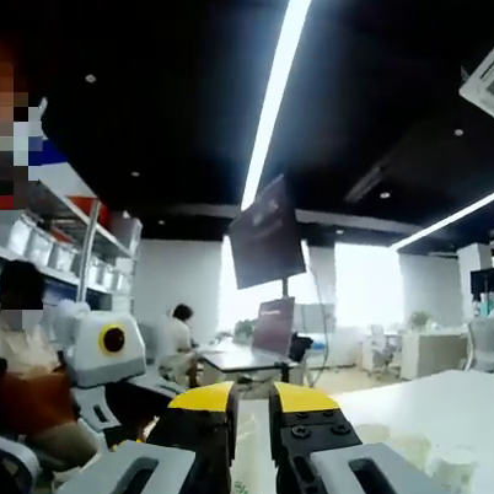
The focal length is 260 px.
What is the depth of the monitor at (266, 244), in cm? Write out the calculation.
Actual size ≈ 35.2 cm
Endpoints: (258, 196), (272, 280)
Apparent size = √((272 − 258)² + (280 − 196)²) = 85 px
Distance from the camera = focal length × actual size ÷ apparent size = 260 × 35.2 ÷ 85 = 107.7 cm
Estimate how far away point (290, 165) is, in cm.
305.4
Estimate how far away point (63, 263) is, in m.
1.680
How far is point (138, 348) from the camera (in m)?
0.222
